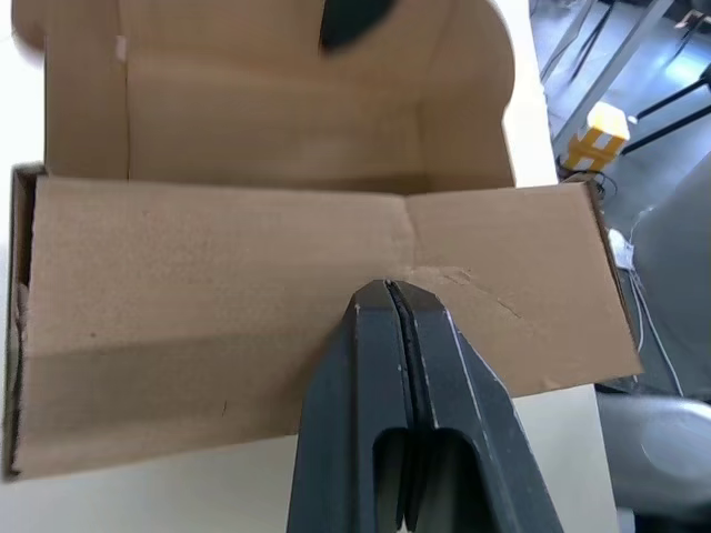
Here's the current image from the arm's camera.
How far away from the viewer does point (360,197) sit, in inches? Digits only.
4.4
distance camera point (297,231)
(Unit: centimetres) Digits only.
10.4
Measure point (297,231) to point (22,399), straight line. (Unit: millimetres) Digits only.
63
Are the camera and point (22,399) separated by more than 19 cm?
No.
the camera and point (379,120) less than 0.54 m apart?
Yes.
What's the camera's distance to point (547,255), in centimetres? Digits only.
12.1
